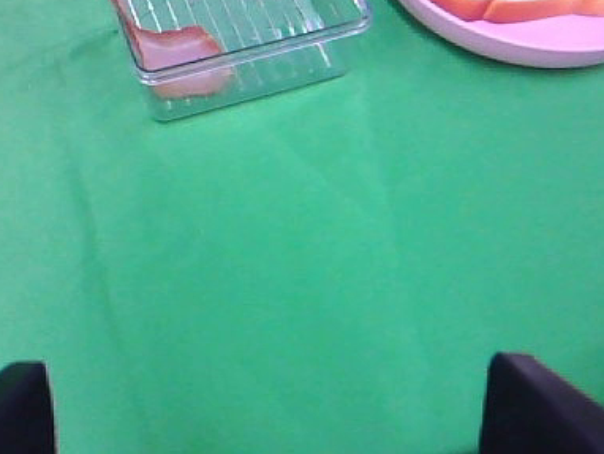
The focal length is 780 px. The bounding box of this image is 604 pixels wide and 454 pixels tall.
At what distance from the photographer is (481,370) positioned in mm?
385

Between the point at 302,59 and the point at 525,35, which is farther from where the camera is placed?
the point at 525,35

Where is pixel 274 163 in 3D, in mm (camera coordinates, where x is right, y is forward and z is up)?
(-15, 431, 35)

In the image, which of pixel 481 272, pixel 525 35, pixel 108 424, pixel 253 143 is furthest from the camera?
pixel 525 35

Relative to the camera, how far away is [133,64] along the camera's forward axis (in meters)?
0.392

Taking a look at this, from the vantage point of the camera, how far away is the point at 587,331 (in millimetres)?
400

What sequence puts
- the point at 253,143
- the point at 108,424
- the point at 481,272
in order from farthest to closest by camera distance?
the point at 253,143 → the point at 481,272 → the point at 108,424

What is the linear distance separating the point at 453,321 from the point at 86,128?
0.735ft

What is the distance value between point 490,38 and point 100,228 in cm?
24.6

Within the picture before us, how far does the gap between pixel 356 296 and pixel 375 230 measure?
0.040m

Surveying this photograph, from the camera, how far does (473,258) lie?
0.414m

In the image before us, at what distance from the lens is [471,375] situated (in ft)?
1.257

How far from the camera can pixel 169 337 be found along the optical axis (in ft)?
1.241

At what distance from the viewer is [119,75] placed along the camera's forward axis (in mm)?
450

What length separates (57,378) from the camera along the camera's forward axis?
0.364 meters

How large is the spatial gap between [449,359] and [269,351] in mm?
88

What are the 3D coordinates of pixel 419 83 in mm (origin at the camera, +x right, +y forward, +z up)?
(70, 467, 86)

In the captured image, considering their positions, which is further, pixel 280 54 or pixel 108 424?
pixel 280 54

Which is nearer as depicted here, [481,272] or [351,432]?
[351,432]

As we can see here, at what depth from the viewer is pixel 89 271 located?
0.391 meters

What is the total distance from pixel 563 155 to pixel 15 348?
312 millimetres

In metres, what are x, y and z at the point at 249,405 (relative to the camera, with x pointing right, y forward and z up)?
(-0.025, 0.366, -0.083)

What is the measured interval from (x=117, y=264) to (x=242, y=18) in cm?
18.0
